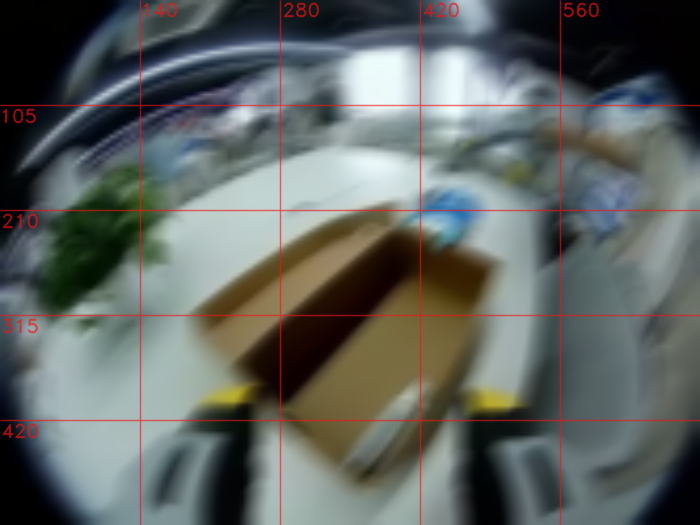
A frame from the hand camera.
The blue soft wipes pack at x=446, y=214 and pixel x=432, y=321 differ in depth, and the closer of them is pixel x=432, y=321.
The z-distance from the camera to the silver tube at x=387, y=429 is 18.8 centimetres.
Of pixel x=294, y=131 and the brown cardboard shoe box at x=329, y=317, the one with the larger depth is pixel x=294, y=131.
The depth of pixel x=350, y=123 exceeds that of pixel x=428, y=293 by 355.5 centimetres.
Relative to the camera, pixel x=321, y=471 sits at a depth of 18.0 centimetres.
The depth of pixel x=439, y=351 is 28.0 centimetres.
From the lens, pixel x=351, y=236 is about 40.3 centimetres away.
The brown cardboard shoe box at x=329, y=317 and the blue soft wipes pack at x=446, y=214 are 34.5 centimetres apart.
